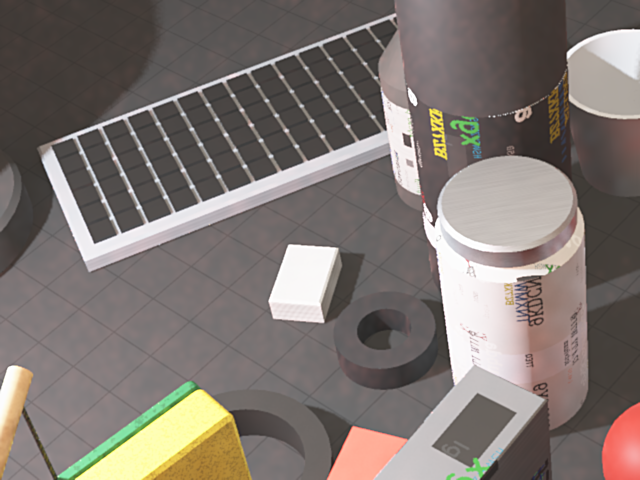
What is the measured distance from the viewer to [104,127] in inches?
39.38

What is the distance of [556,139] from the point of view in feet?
2.511

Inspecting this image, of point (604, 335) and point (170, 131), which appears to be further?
point (170, 131)

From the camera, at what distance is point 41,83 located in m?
1.078

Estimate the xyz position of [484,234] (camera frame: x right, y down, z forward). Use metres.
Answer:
(0.079, -0.003, 0.683)

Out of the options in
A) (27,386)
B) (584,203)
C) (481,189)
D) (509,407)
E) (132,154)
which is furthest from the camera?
(132,154)

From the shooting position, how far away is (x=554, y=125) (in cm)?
75.7

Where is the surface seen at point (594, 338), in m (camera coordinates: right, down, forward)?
(0.159, 0.057, 0.819)

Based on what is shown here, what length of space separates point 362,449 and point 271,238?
0.218 m

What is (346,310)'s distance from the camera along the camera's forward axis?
83.8 cm

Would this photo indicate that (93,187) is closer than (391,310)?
No

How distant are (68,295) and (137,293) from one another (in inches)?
1.82

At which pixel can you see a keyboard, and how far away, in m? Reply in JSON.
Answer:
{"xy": [223, 146], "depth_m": 0.966}

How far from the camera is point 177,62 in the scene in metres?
1.071

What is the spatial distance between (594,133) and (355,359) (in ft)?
0.669

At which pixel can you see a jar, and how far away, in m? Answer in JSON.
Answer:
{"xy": [516, 278], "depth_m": 0.685}

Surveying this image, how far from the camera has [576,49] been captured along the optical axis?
889 millimetres

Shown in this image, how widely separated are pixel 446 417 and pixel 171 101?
1.608 ft

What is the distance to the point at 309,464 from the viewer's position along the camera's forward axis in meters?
0.756
